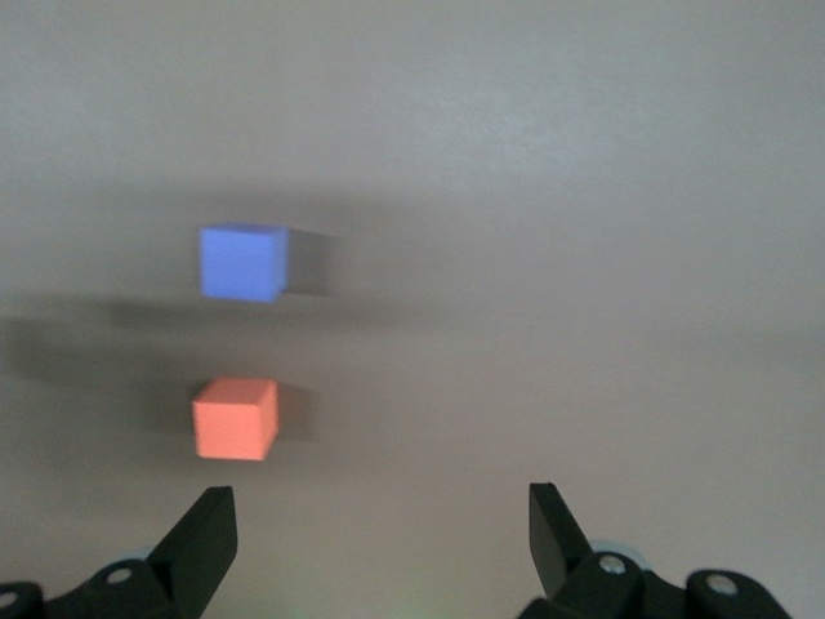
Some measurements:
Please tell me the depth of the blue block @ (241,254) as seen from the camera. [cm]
43
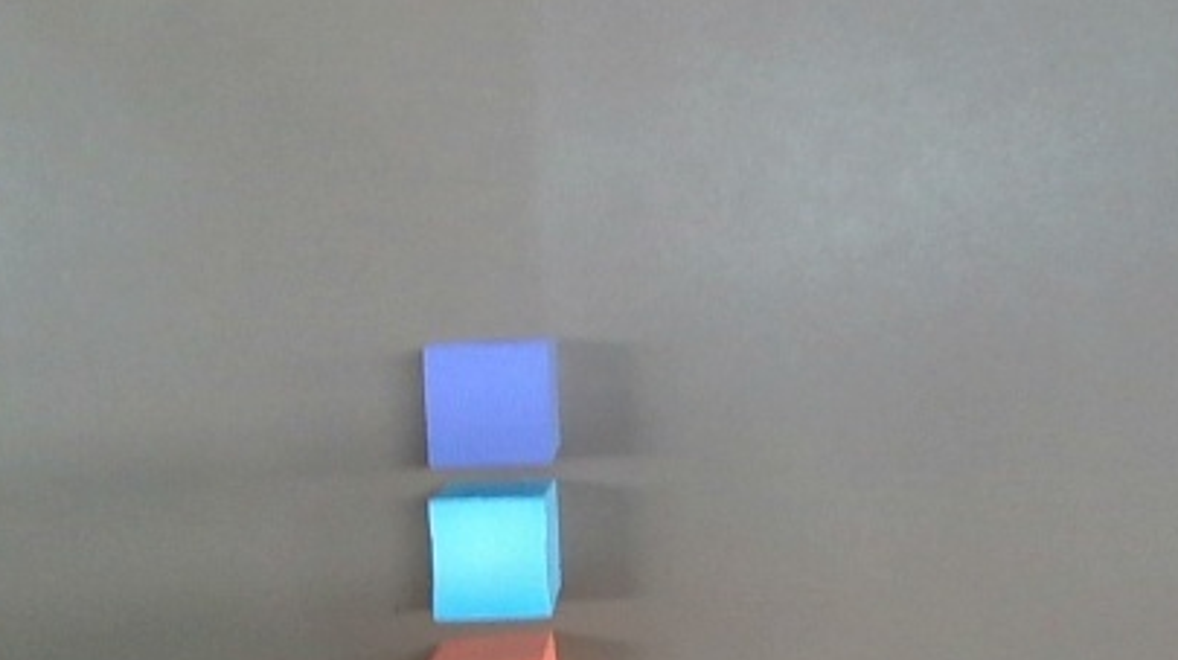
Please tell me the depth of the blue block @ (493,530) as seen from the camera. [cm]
57
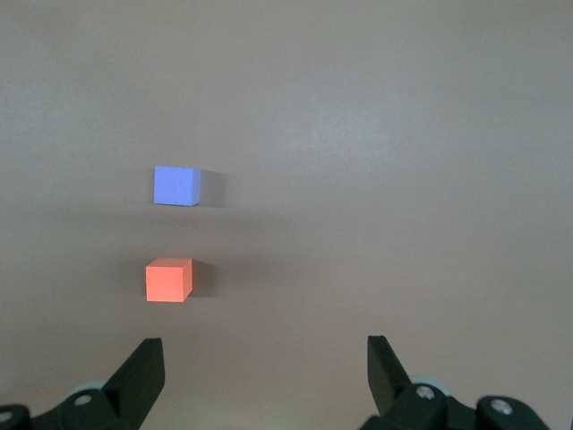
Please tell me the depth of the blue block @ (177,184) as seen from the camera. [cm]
55
